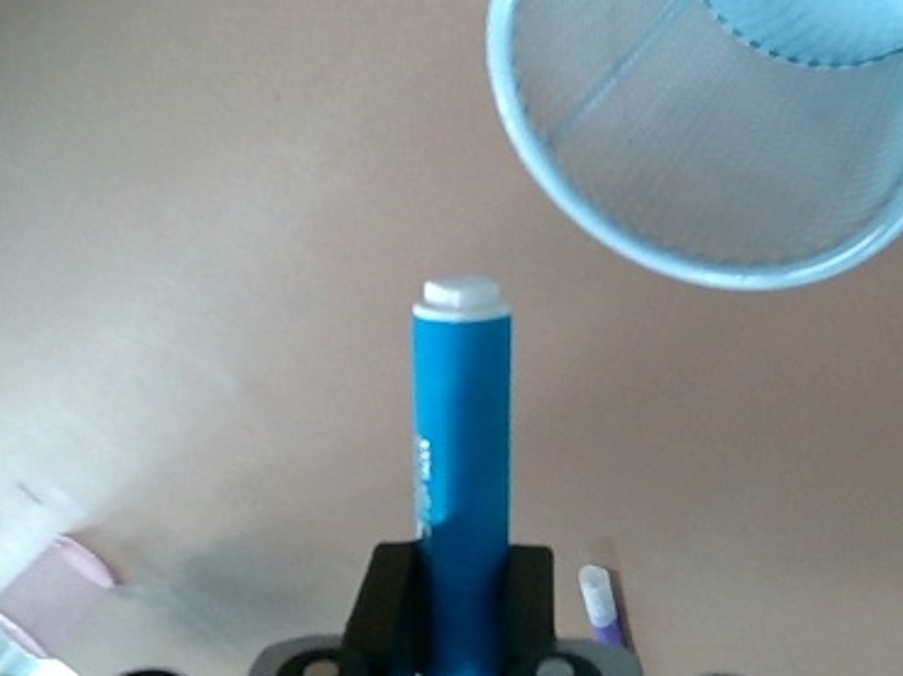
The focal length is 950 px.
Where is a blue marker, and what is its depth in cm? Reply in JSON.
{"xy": [462, 328], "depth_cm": 14.2}
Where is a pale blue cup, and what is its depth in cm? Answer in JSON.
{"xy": [728, 13], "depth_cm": 26.0}
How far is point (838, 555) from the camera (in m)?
0.391
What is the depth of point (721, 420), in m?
0.375
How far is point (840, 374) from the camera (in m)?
0.329
